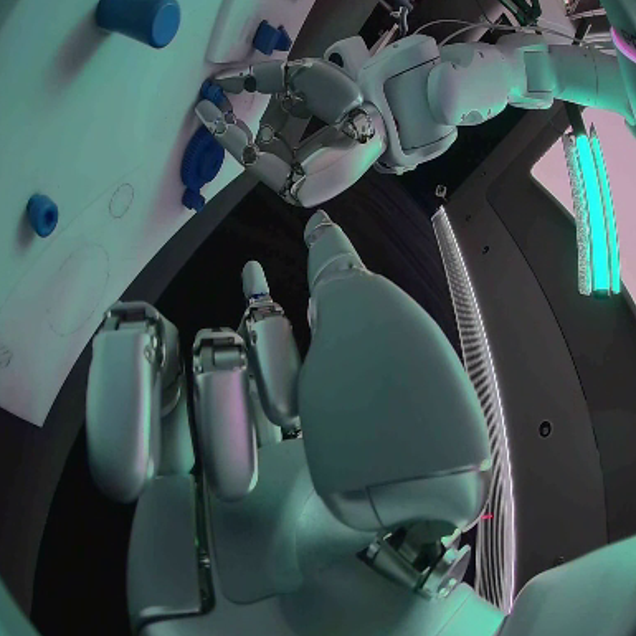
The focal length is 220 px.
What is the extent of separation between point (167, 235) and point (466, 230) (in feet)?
9.557

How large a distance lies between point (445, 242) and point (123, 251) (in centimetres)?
307.0

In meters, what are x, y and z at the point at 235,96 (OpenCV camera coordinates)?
(-0.088, -0.188, 0.181)

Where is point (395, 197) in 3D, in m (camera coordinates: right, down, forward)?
(0.820, -1.011, 2.125)

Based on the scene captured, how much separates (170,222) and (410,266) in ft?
5.836

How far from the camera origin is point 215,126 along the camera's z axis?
0.134 m

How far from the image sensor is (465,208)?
231.2cm

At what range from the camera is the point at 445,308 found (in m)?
1.959

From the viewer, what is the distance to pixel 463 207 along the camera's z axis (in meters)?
2.345

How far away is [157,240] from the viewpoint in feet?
0.640

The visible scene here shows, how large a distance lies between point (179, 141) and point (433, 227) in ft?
10.748

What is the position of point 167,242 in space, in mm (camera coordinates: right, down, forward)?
(-179, -71, 223)

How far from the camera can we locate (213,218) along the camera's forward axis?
0.351m

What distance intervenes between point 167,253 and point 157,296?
63 mm

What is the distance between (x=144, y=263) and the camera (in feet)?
0.622

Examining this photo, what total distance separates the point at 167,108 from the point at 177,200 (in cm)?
9.8

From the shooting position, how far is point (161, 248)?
8.44 inches

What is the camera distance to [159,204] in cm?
16.6
